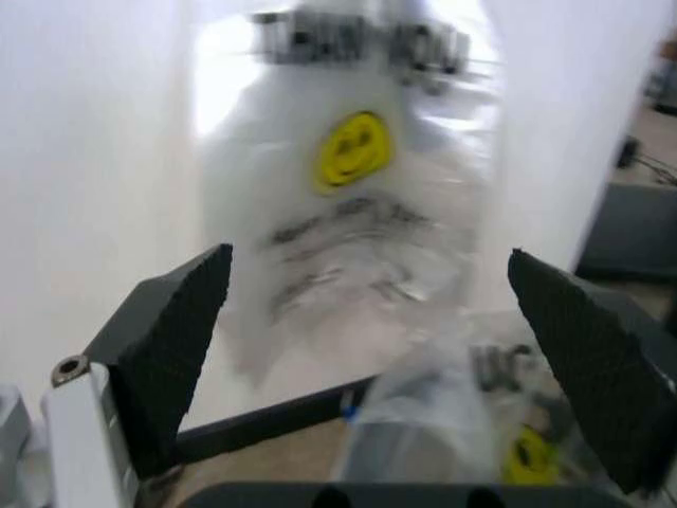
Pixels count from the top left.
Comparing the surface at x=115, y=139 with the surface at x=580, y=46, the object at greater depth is the surface at x=580, y=46.
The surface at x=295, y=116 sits 301mm from the camera.
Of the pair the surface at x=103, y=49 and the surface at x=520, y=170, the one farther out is the surface at x=520, y=170.
